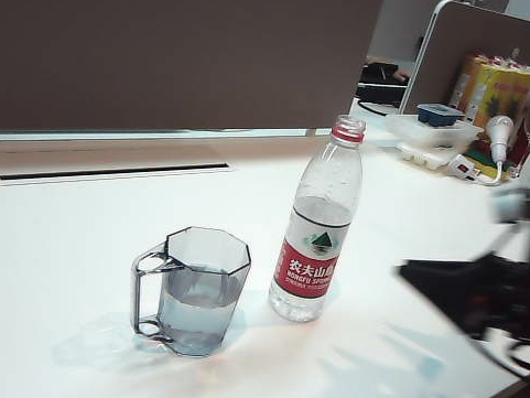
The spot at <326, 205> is fourteen centimetres above the table.
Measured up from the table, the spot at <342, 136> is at twenty-one centimetres.
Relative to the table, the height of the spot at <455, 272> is fifteen centimetres.
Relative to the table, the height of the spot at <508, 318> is twelve centimetres.
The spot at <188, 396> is zero centimetres above the table.
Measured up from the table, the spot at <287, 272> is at six centimetres.
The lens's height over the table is thirty-five centimetres.
